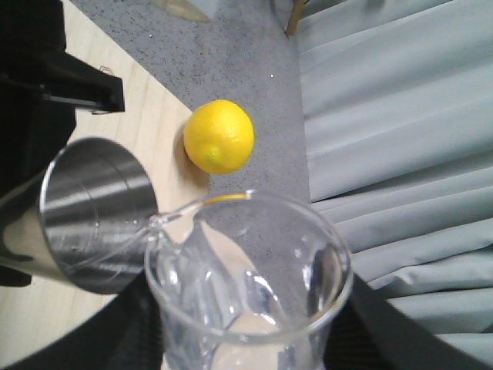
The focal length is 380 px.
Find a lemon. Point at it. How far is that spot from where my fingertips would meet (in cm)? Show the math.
Where the fingertips would meet: pixel (251, 279), depth ≈ 11.7 cm
Lemon: pixel (218, 134), depth ≈ 32.2 cm
Ahead = object depth - fingertip depth = 32.2 - 11.7 = 20.5 cm
Right of the fingertips ≈ -2.7 cm
Down from the fingertips ≈ -6.8 cm
Straight-line distance = √(ahead² + right² + down²) = √(20.5² + (-2.7)² + (-6.8)²) = 21.8 cm
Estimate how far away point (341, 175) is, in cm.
67.9
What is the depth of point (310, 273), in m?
0.108
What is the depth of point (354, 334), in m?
0.083
